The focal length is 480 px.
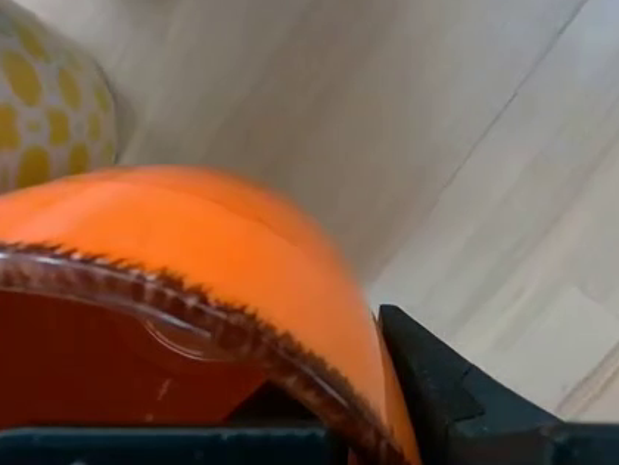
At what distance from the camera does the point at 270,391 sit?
0.065 m

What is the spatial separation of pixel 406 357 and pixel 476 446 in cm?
2.6

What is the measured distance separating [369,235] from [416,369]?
127 mm

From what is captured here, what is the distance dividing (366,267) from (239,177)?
0.213 feet

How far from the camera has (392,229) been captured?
0.196 metres

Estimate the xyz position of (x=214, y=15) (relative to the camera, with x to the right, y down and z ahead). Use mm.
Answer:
(-37, -85, 189)

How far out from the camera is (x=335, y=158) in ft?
0.636

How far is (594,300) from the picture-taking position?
0.625 ft

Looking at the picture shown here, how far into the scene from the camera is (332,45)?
18.6 centimetres

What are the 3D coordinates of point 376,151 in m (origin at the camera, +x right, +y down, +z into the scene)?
(0.027, -0.032, 0.191)

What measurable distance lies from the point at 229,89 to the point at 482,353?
6.02 inches

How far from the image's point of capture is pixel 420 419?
0.067m

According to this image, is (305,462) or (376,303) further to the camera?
(376,303)

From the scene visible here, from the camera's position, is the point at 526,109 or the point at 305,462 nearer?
the point at 305,462

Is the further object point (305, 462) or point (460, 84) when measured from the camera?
point (460, 84)

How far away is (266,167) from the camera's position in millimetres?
198

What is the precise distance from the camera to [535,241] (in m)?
0.189
